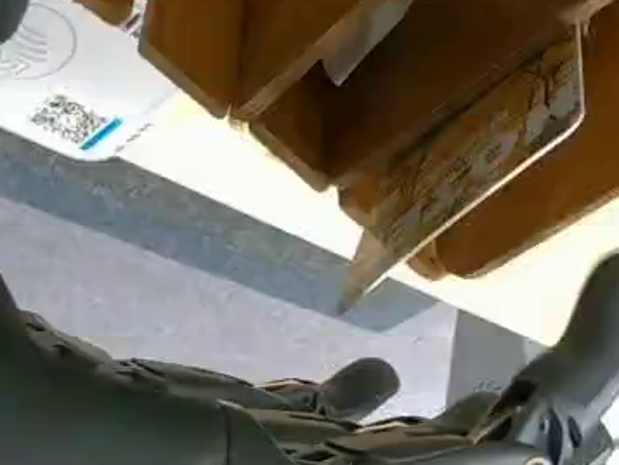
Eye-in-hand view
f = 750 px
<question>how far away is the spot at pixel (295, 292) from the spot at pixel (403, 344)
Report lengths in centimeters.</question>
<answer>~44.6 centimeters.</answer>
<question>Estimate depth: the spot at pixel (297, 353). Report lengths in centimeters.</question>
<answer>~221.0 centimeters.</answer>
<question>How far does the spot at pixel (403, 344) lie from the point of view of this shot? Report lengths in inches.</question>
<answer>~86.5 inches.</answer>
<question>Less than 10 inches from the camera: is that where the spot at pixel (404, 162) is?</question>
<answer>Yes.</answer>
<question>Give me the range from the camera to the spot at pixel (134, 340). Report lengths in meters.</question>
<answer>~2.109 meters.</answer>
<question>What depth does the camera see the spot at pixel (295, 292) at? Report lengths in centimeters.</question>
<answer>~192.2 centimeters.</answer>
